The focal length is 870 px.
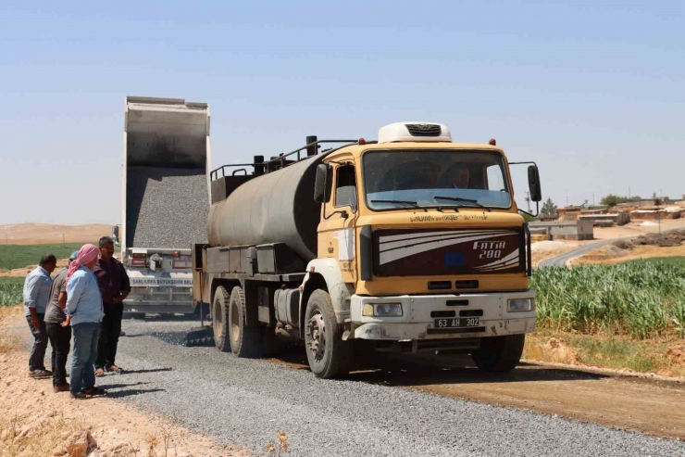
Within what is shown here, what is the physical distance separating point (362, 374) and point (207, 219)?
774 centimetres

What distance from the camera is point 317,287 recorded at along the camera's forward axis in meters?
12.3

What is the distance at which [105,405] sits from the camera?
33.2ft

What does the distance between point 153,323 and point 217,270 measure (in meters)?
7.26

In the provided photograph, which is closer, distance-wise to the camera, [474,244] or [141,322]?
[474,244]

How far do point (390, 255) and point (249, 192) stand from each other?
5749 millimetres

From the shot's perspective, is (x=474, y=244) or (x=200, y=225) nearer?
(x=474, y=244)

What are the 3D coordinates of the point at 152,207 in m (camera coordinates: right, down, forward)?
(-4.65, -0.52, 21.31)

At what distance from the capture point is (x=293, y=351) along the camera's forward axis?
16.5 meters

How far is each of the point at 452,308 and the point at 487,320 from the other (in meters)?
0.51

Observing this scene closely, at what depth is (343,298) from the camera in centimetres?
1112

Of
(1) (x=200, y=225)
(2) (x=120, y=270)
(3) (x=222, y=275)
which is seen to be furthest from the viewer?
(1) (x=200, y=225)

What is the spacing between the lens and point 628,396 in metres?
9.52

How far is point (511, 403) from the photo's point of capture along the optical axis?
9.10 metres

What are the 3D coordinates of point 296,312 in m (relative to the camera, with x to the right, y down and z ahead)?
(-0.68, 1.25, 12.92)

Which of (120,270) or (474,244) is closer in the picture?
(474,244)

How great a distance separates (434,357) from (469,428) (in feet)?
22.9

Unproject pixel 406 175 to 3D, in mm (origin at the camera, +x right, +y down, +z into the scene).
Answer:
(825, -677, 11195)

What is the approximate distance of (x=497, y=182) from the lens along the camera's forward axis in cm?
1147

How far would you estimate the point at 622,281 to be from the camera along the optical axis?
22078mm

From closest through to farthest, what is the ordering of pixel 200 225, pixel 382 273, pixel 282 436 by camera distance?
pixel 282 436 → pixel 382 273 → pixel 200 225

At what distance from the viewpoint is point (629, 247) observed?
73.3m

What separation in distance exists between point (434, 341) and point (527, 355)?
4528mm
